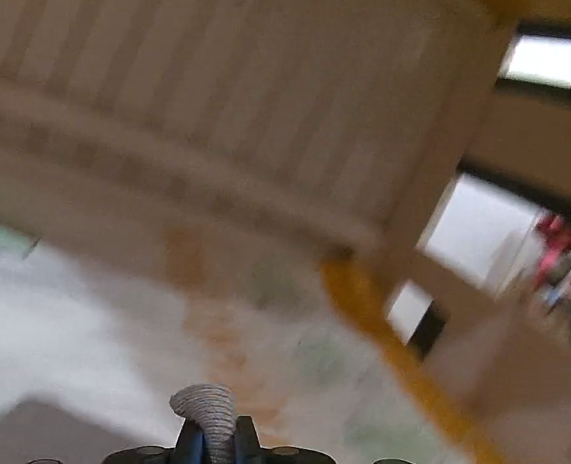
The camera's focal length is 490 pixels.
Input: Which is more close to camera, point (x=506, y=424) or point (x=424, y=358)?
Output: Point (x=506, y=424).
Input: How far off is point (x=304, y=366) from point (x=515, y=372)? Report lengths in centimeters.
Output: 44.8 cm.
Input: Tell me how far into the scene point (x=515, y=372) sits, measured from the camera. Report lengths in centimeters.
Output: 87.7 cm.
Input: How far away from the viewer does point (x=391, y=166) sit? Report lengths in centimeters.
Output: 135.2 cm.
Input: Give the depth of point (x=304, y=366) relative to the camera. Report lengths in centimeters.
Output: 79.8 cm.
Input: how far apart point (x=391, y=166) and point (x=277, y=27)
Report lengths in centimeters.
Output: 49.6 cm.
